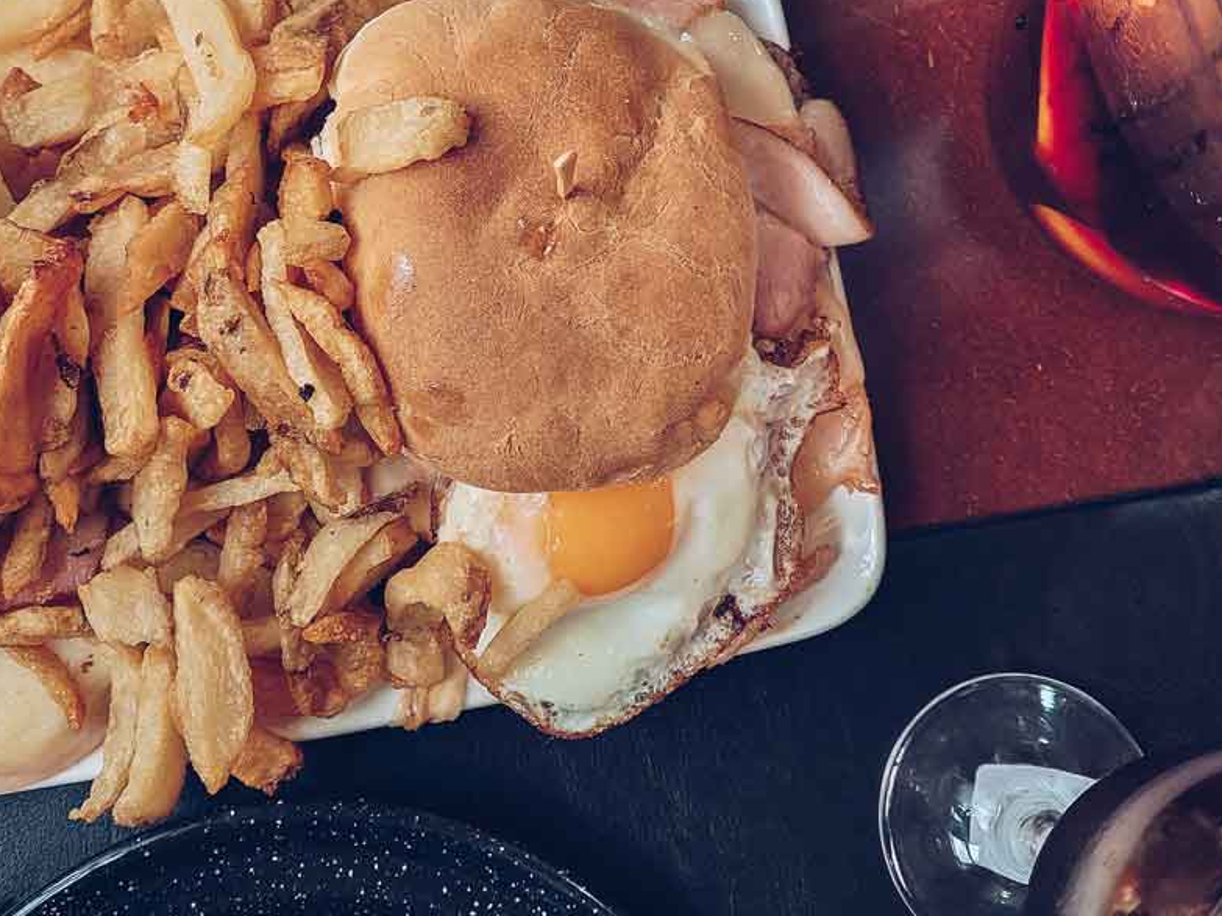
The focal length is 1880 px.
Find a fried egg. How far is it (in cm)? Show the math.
Pixel: (648, 560)
Edges: (487, 684), (827, 376)
Size in the image = √((827 - 487)² + (684 - 376)²) = 459 px
True size ≈ 10.9 cm
Depth = focal length × true size / size in the image = 1880 × 10.9 / 459 = 44.6 cm
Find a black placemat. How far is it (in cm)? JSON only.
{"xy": [676, 765], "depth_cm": 50.8}
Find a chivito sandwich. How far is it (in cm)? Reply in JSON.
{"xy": [612, 315], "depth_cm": 40.8}
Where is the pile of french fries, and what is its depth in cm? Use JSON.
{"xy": [192, 340], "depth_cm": 43.8}
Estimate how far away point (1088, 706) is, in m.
0.504
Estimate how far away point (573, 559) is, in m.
0.438
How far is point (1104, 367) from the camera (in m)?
0.526
